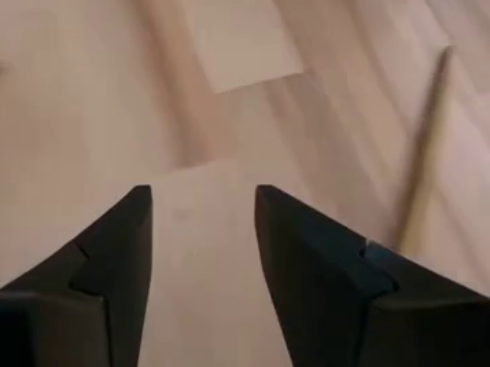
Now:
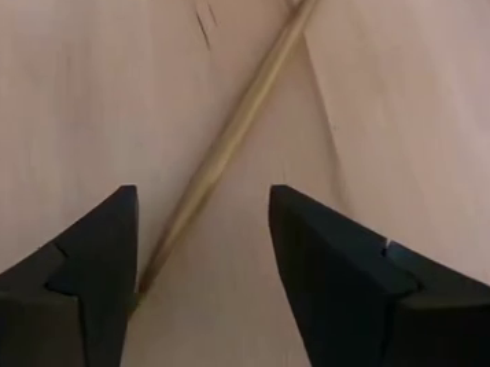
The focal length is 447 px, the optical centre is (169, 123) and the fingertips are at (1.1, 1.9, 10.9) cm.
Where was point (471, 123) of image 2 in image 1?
[111, 177]
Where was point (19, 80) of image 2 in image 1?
out of view
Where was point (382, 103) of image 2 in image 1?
[32, 169]
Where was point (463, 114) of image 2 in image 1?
[104, 171]
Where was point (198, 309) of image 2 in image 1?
out of view
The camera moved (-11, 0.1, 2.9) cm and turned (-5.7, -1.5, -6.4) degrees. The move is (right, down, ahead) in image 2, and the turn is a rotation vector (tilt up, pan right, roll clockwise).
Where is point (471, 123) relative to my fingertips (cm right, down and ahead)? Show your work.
In image 1: (111, 177)
Lens distortion: small
Without the rotation = (111, 177) rotated by (5.7, 1.5, 6.4) degrees = (120, 126)
Parallax in x = 120 - 471 = -351 px
Pixels from centre = 120 - 169 = -49 px
Depth = (focal length · move right - pixels from centre · move ahead) / parallax = (447 · (-11) - (-49) · 2.9) / (-351) = (-4917 - (-142.1)) / (-351) = -4774.9 / (-351) = 13.6 cm
Right of the camera = (x - centre x) · depth / focal length = (471 - 169) · 13.6 / 447 = 9.2 cm
Down from the camera = (y - centre y) · depth / focal length = (123 - 123) · 13.6 / 447 = 0.0 cm
From the fingertips = (right, down, depth) - fingertips = (9.2, 0.0, 13.6) - (1.1, 1.9, 10.9) = (8.1, -1.9, 2.7) cm
Would the fingertips close on that exact spot? no
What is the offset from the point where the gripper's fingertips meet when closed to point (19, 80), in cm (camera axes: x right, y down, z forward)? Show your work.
In image 1: out of view, so can't triangulate
Depth ≈ 12.5 cm
Right of the camera = (x - centre x) · depth / focal length = (19 - 169) · 12.5 / 447 = -4.2 cm
Down from the camera = (y - centre y) · depth / focal length = (80 - 123) · 12.5 / 447 = -1.2 cm
From the fingertips = (right, down, depth) - fingertips = (-4.2, -1.2, 12.5) - (1.1, 1.9, 10.9) = (-5.3, -3.1, 1.6) cm
Would the fingertips close on that exact spot? no
